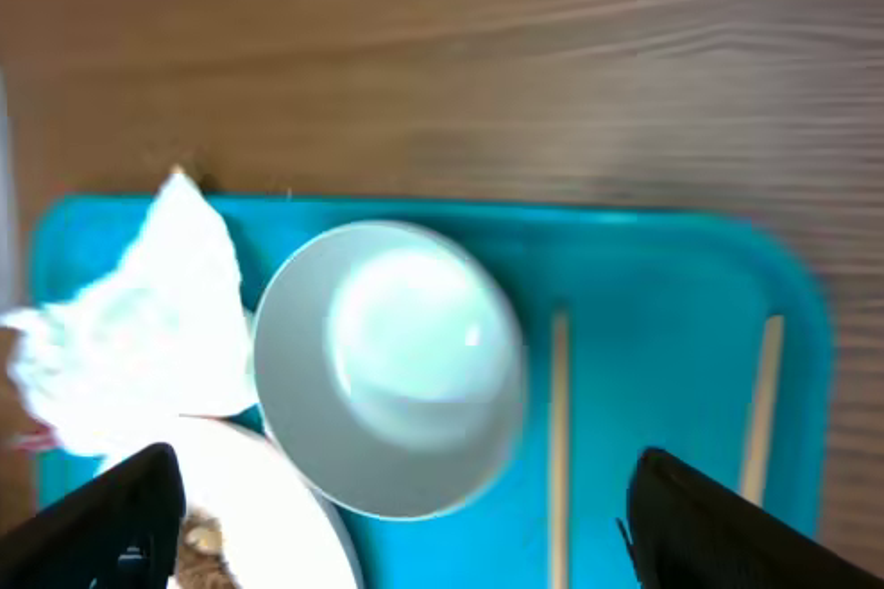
Operator: In the end effector's frame, what displacement reaches the white plate @ (290, 552)? A rough figure will do.
Robot: 6 centimetres to the left, 19 centimetres down, 14 centimetres forward
Operator: If the end effector travels 7 centimetres straight along where it's pointed, does it stop short of the white bowl @ (385, 337)? (yes/no)
Robot: yes
Operator: gripper to the teal tray @ (671, 281): go left or go right?
Robot: right
Operator: does the white napkin @ (131, 355) fall within 21 centimetres of gripper tips
(yes/no)
Robot: no
